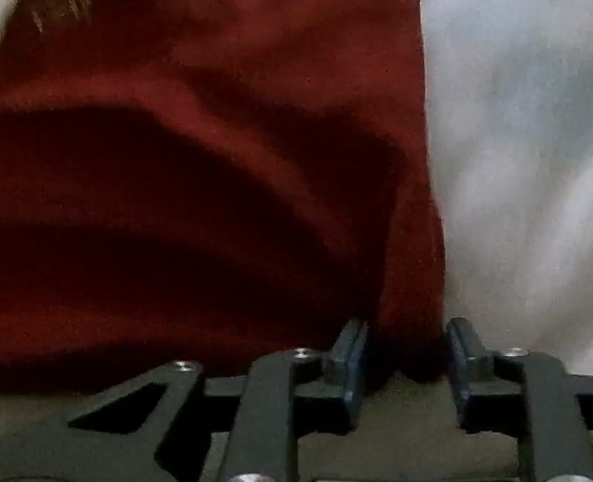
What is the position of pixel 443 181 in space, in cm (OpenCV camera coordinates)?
(5.2, -2.1, 18.6)

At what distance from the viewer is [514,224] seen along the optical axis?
0.572 feet

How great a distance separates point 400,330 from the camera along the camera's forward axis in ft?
0.493

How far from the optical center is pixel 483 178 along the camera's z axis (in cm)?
18.6

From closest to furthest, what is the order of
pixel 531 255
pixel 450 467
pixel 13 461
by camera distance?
pixel 13 461 → pixel 450 467 → pixel 531 255

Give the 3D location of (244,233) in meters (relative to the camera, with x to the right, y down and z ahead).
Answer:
(-0.018, -0.002, 0.181)

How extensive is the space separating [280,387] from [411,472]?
82 millimetres

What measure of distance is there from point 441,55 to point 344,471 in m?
0.177

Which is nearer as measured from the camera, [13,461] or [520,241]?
[13,461]

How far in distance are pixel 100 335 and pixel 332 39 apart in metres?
0.151

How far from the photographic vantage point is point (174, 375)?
3.54 inches

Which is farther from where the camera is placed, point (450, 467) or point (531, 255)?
point (531, 255)

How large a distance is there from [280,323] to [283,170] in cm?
5.3

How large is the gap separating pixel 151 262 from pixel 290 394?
11.5 centimetres

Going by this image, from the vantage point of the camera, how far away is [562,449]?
0.204ft

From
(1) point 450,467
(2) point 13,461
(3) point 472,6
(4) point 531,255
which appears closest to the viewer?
(2) point 13,461

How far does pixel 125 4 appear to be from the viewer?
0.966ft

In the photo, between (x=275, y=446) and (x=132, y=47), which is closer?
(x=275, y=446)

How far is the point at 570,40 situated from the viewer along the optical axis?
0.215 meters

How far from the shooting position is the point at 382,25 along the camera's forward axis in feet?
0.730

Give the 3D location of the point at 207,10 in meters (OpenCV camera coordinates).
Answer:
(-0.051, -0.117, 0.262)

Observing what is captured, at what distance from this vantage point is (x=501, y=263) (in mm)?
169
